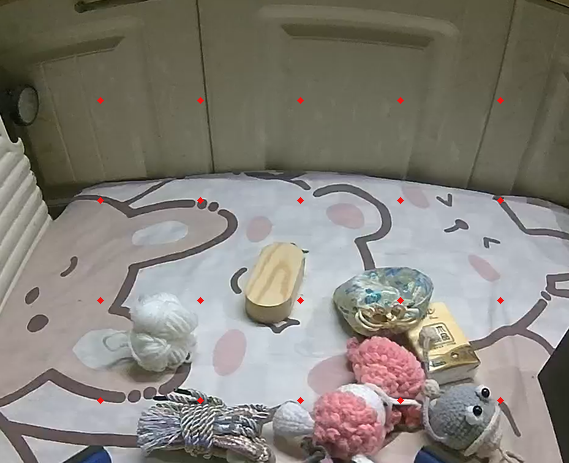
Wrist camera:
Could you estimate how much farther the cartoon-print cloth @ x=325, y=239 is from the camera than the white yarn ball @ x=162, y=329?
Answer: 0.138 m
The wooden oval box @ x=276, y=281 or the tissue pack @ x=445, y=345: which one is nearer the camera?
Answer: the tissue pack
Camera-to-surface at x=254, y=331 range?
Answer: 0.390 m
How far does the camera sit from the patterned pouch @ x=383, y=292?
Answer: 0.394 m
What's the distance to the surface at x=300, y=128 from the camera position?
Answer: 0.598 m
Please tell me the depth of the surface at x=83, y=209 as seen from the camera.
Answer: 0.547 m
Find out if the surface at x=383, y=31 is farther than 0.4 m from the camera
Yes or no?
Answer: yes
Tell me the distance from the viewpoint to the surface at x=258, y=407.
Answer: 0.316 m
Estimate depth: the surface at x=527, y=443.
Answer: 0.306 m
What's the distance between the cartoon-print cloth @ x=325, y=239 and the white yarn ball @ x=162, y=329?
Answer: 0.209 m
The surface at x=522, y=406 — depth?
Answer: 0.334 m
